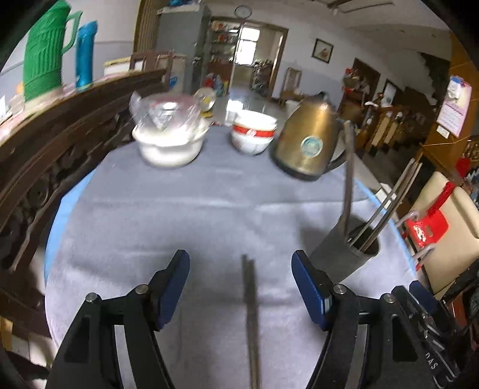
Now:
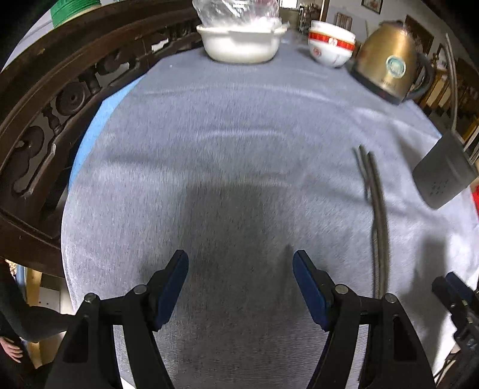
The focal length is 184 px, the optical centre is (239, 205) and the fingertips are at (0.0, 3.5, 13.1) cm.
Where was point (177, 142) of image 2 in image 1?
[115, 258]
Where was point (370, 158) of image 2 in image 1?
[252, 265]
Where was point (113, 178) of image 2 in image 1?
[77, 278]
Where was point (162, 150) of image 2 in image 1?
[106, 263]
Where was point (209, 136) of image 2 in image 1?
[133, 256]
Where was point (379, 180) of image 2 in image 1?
[257, 283]
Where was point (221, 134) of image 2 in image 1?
[141, 255]
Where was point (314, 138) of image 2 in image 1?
[207, 254]
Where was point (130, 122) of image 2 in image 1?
[83, 231]
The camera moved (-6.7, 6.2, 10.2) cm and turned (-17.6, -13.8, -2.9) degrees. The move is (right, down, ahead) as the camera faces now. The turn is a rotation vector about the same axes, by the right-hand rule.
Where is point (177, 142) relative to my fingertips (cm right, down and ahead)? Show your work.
Match in image 1: (115, 258)
Lens distortion: too large to triangulate
Depth by eye ≈ 18.0 cm
Right of the camera ≈ -6.5 cm
Down from the camera ≈ -6.7 cm
From the fingertips = (right, down, depth) - fingertips = (-6.5, -6.7, 18.0) - (0.0, 3.5, 13.1) = (-6.5, -10.2, 4.9) cm
Would the fingertips close on that exact spot? no
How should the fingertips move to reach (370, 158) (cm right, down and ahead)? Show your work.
Match in image 1: (252, 265)
Lens distortion: too large to triangulate
Depth by eye ≈ 17.0 cm
Right of the camera ≈ 15.4 cm
Down from the camera ≈ -5.5 cm
From the fingertips = (right, down, depth) - fingertips = (15.4, -5.5, 17.0) - (0.0, 3.5, 13.1) = (15.4, -9.0, 3.9) cm
Would the fingertips close on that exact spot? no
